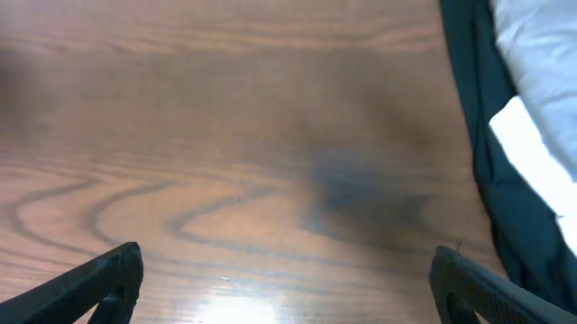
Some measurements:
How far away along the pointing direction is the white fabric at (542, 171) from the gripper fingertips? 5.9 inches or so.
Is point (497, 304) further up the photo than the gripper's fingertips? No.
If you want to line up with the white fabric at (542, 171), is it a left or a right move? Right, I think.
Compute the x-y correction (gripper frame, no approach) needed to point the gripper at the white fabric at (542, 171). Shift 8.5 inches to the right and 1.5 inches down.
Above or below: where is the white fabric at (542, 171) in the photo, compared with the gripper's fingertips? In the photo, the white fabric at (542, 171) is above the gripper's fingertips.
